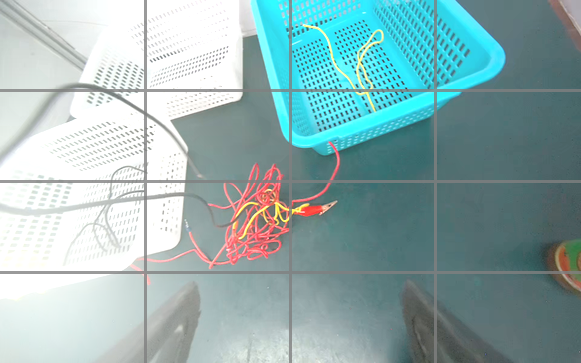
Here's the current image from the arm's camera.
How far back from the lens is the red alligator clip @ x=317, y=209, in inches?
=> 11.9 inches
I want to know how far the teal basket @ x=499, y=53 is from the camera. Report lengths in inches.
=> 8.8 inches
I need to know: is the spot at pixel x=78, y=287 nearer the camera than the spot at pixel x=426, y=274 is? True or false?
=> false
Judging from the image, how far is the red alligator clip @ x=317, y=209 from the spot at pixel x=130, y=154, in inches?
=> 16.2 inches
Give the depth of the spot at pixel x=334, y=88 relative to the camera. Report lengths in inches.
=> 15.3 inches
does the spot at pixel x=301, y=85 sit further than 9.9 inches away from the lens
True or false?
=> true
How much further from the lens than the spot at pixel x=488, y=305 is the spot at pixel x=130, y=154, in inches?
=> 7.8 inches
